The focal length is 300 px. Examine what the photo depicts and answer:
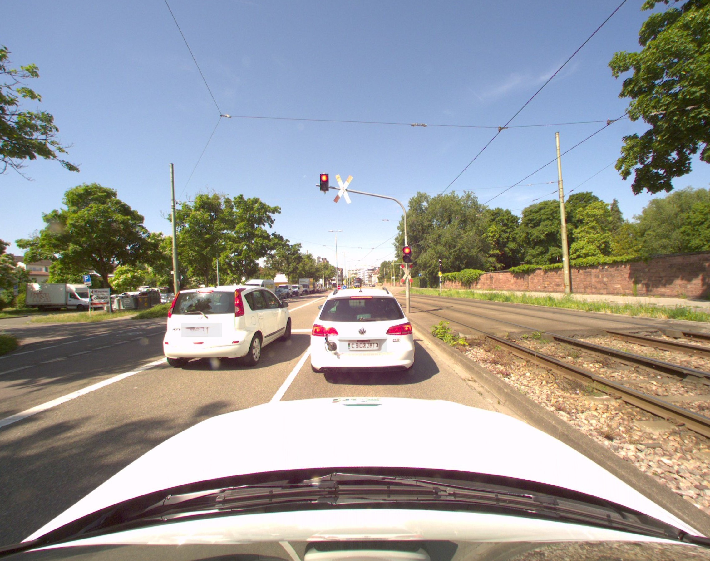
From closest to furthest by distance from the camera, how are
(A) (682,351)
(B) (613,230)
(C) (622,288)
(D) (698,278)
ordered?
(A) (682,351) < (D) (698,278) < (C) (622,288) < (B) (613,230)

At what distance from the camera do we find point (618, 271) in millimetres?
16972

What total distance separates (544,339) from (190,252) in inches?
888

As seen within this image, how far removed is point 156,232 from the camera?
58916 mm

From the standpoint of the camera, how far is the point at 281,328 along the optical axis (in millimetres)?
7518

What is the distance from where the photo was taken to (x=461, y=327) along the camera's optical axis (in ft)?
29.1

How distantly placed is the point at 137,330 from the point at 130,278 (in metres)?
44.7

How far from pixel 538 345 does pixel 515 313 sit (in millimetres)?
5319

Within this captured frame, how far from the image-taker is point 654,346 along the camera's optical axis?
21.1ft

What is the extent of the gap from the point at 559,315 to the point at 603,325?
103 inches

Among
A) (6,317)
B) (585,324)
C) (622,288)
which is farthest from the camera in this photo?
(6,317)

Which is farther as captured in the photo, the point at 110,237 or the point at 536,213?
the point at 536,213

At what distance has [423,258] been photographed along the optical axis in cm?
5229

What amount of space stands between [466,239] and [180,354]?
4949cm

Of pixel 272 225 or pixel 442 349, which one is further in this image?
pixel 272 225

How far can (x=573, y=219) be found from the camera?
7880 cm

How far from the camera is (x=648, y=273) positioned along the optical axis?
15241 mm

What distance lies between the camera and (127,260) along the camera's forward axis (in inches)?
1038

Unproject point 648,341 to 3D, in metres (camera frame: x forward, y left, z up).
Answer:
(6.68, -6.43, -1.31)

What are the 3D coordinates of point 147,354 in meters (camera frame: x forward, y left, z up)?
(7.13, 4.91, -1.72)

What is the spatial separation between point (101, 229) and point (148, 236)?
2961mm

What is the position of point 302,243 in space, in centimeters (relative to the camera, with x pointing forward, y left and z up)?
(5728, 999, 684)

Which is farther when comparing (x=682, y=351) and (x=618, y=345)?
(x=618, y=345)
